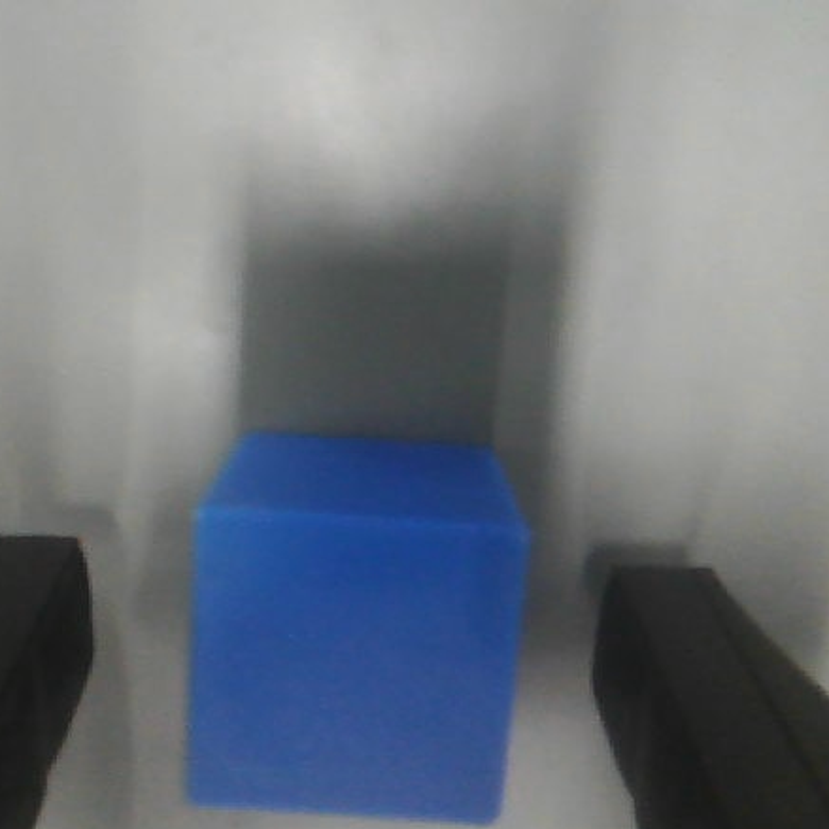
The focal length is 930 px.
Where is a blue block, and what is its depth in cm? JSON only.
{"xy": [359, 565], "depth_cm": 10.2}
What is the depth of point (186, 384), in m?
0.13
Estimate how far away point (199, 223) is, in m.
0.12
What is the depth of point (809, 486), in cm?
13.1
